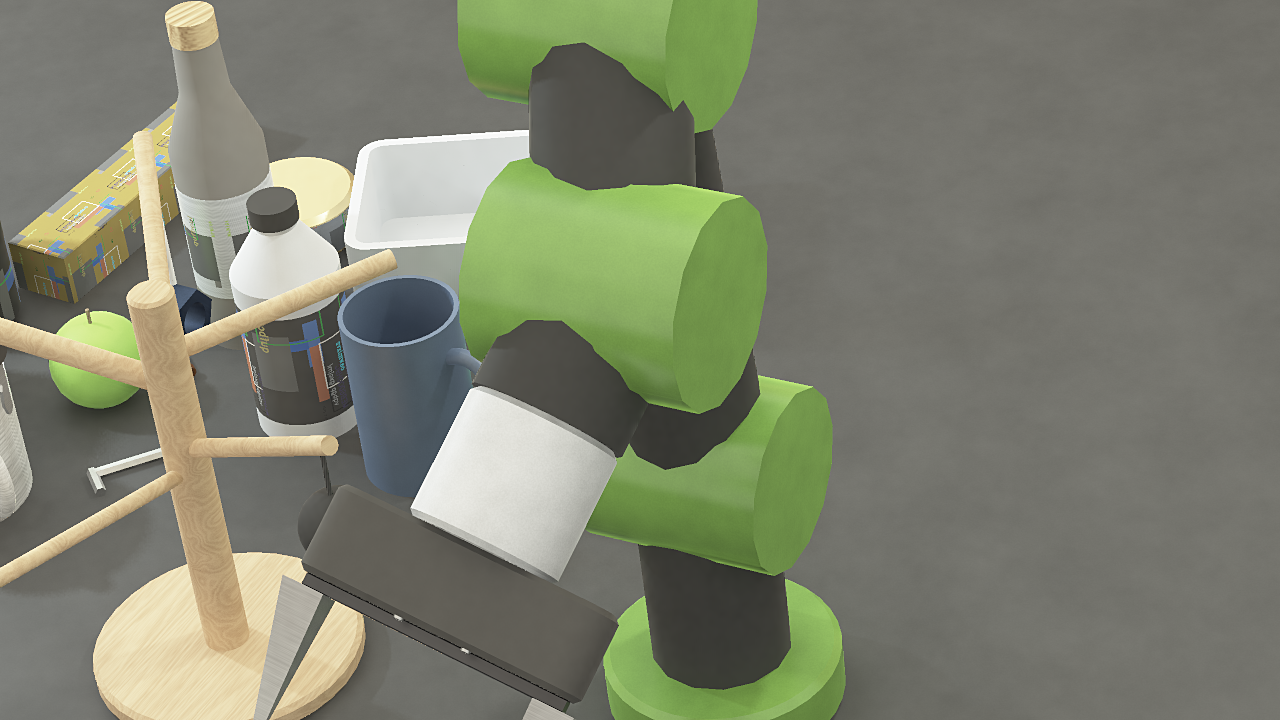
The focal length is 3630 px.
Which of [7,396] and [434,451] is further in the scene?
[434,451]

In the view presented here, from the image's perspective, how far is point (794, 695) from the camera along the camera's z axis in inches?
76.33

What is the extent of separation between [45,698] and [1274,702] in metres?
0.685

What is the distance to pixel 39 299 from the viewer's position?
2377 mm

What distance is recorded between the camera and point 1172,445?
2133 millimetres

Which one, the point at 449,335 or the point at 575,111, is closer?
the point at 575,111

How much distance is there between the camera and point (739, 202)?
163.4 centimetres

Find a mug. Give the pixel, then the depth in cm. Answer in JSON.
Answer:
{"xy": [404, 374], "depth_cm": 211.3}

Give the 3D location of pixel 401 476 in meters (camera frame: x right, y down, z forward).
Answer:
(-0.142, 0.069, 2.160)

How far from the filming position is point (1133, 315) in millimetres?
2239

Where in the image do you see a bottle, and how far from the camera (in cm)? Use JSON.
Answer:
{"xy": [301, 340], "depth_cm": 217.5}

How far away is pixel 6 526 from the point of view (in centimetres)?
218.6

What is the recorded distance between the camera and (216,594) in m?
2.025

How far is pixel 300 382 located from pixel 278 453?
30.6 centimetres

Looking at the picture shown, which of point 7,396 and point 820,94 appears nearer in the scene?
point 7,396

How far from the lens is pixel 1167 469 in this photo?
6.940 ft

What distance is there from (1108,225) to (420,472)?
0.484 m

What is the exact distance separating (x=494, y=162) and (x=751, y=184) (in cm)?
17.1

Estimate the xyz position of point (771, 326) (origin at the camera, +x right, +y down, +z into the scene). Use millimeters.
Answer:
(82, -21, 2269)
